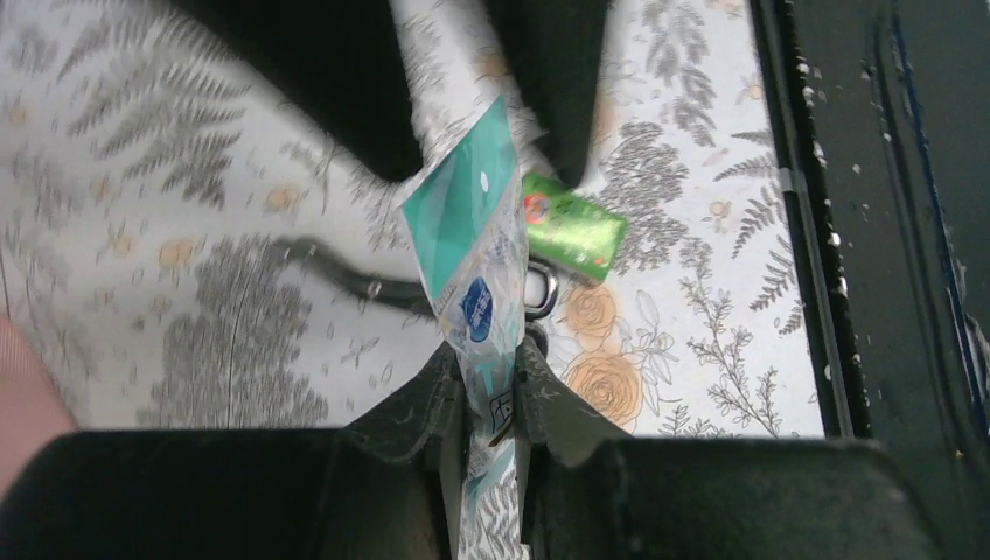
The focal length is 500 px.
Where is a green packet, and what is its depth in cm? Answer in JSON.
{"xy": [571, 228], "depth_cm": 24.6}
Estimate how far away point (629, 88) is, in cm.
27.7
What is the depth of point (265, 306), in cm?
25.0
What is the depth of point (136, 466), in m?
0.03
